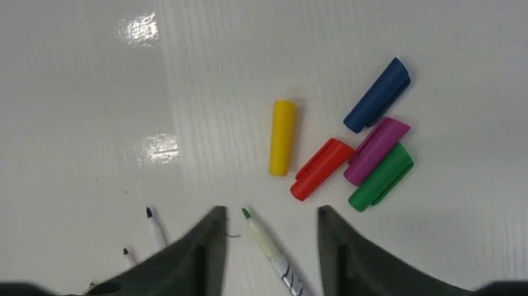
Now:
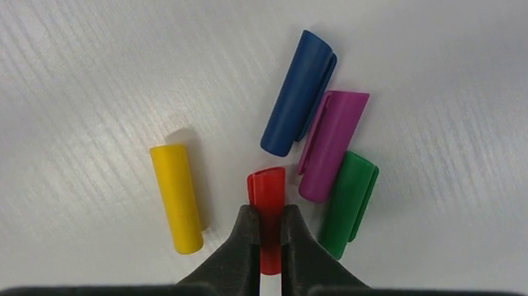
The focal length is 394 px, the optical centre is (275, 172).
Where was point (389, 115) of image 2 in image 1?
[434, 129]
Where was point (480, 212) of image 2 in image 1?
[479, 220]
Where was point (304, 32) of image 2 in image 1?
[395, 58]
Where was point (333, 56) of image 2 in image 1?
[408, 79]
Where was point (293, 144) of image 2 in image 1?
[364, 127]
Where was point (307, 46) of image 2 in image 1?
[393, 68]
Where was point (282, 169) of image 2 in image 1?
[351, 141]
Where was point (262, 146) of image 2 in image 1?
[344, 122]
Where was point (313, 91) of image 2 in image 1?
[388, 96]
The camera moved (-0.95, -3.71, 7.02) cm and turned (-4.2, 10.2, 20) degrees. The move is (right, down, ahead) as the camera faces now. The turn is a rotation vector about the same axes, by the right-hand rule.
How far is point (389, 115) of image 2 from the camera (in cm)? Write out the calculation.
Match in image 1: (434, 129)
Lens distortion: small
Corrected for the turn = (434, 129) rotated by (4.2, -10.2, -20) degrees = (332, 64)
Disparity in x = 332 - 389 = -57 px
Pixels from centre = 332 - 275 = 57 px
Depth = (focal length * move right - pixels from centre * move ahead) / disparity = (394 * (-0.95) - 57 * 7.02) / (-57) = (-374.3 - 400.14) / (-57) = -774.44 / (-57) = 13.6 cm
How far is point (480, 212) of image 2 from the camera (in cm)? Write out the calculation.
Match in image 1: (479, 220)
Lens distortion: small
Corrected for the turn = (479, 220) rotated by (4.2, -10.2, -20) degrees = (397, 133)
Disparity in x = 397 - 480 = -83 px
Pixels from centre = 397 - 275 = 122 px
Depth = (focal length * move right - pixels from centre * move ahead) / disparity = (394 * (-0.95) - 122 * 7.02) / (-83) = (-374.3 - 856.44) / (-83) = -1230.74 / (-83) = 14.8 cm
